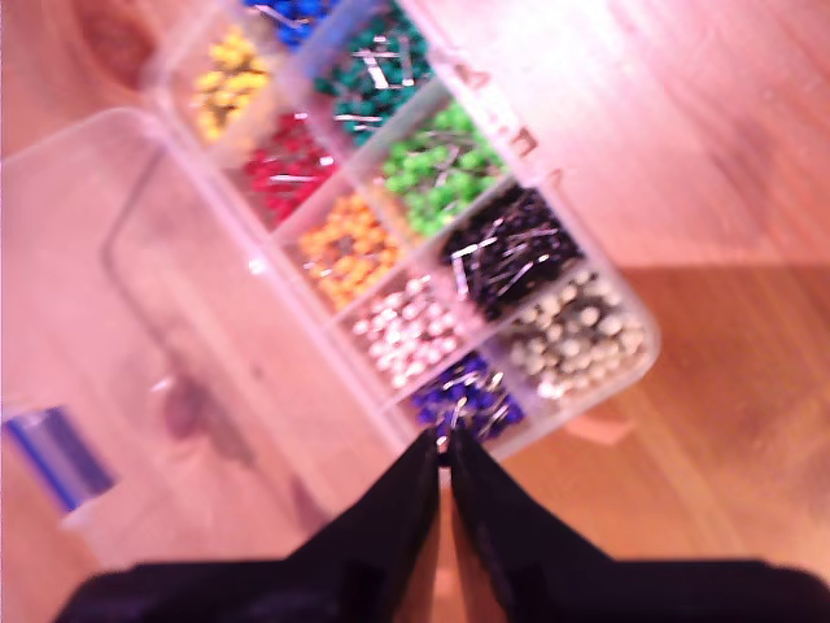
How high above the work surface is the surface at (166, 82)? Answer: approximately 0.0 centimetres
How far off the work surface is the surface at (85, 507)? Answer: approximately 5.4 centimetres
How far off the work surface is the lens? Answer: approximately 14.0 centimetres
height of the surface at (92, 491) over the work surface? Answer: approximately 4.9 centimetres
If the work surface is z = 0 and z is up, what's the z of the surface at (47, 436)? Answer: approximately 5.0 centimetres
